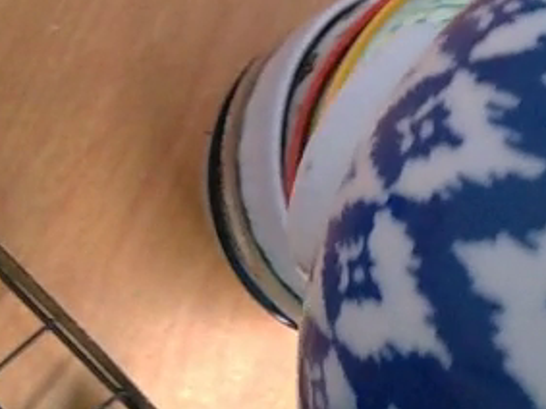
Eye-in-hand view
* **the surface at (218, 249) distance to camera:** 13 inches
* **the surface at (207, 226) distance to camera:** 12 inches
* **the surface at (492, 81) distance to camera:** 3 inches
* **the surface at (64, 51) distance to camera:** 12 inches
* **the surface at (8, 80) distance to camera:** 11 inches
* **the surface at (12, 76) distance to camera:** 11 inches
